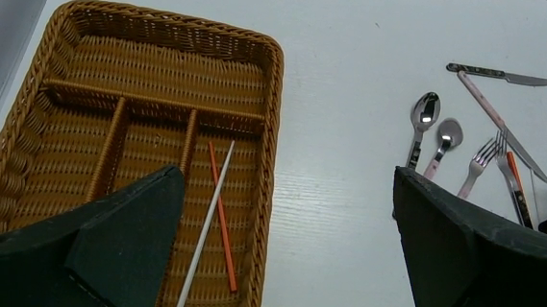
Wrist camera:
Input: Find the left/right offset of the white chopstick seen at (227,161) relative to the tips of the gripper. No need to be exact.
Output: left 9 cm
